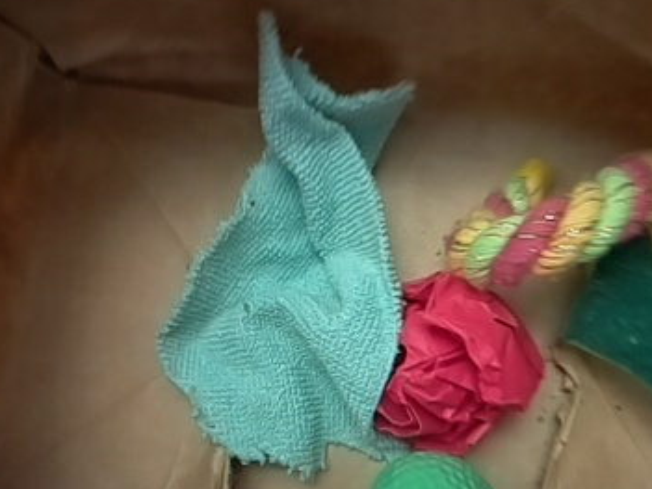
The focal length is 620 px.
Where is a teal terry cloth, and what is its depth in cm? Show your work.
Position in the image: (279, 337)
Endpoints: (276, 462), (290, 57)
Size in the image = sqrt((290 - 276)**2 + (462 - 57)**2) = 405 px
True size ~ 12.1 cm
Depth = focal length * true size / size in the image = 620 * 12.1 / 405 = 18.5 cm
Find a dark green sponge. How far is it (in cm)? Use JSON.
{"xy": [638, 318], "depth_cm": 17.1}
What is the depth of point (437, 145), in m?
0.21
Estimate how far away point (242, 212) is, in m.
0.19
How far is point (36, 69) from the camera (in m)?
0.20
